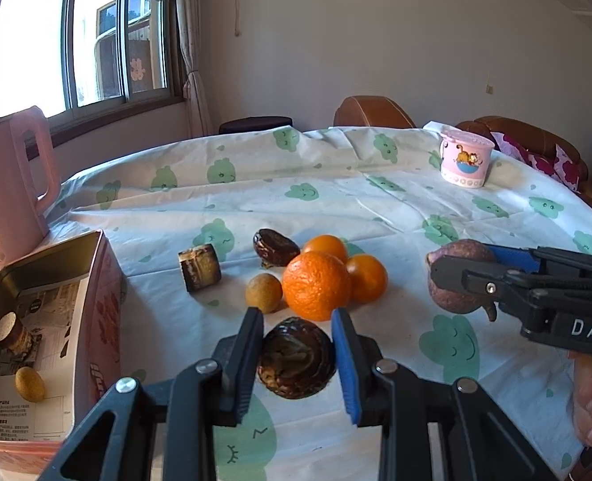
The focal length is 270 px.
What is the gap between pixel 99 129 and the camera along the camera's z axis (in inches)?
43.77

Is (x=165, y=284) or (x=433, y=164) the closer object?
(x=165, y=284)

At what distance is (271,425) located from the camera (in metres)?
0.117

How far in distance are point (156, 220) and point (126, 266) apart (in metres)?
0.083

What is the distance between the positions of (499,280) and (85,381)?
0.672 ft

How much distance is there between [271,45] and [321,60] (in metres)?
0.471

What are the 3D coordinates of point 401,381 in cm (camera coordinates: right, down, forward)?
(3.1, 4.2, 6.8)

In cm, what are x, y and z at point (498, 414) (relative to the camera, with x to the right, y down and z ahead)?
(5.5, 4.7, 4.7)

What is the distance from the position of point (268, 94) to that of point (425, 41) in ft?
5.206

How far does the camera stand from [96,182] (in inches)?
13.75

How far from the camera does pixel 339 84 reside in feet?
7.027

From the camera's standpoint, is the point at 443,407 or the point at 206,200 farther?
the point at 206,200

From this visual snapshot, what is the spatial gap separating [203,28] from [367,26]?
4.879 ft

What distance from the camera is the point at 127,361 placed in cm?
14.5

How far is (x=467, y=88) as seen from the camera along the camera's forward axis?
1968 mm

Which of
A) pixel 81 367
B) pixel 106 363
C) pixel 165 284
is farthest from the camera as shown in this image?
pixel 165 284

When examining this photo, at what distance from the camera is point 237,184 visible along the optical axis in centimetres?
37.7

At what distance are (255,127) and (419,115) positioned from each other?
5.106ft

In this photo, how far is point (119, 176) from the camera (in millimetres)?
364

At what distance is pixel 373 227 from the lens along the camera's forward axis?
0.280m

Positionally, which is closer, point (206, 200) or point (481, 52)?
point (206, 200)

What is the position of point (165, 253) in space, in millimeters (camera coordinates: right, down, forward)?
(-130, 12, 248)

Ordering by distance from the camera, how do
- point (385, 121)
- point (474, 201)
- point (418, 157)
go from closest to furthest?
point (474, 201)
point (418, 157)
point (385, 121)
